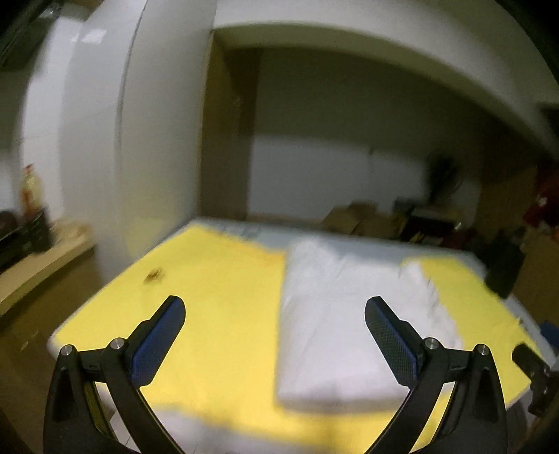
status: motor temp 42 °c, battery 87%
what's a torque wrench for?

it's for tightening a bolt or nut to a set amount of torque.

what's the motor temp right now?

the motor temp is 42 °c.

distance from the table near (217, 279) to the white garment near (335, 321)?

around 33.2 cm

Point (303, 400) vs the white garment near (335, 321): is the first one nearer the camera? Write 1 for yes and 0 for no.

1

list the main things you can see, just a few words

gripper fingers, white cloth, yellow surface, blurry bottle, white walls

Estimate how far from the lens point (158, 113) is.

around 53.9 cm

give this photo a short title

gripper reaching over cloth

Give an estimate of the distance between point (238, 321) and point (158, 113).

around 64.8 cm

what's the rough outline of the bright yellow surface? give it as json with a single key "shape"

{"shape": "rectangle"}

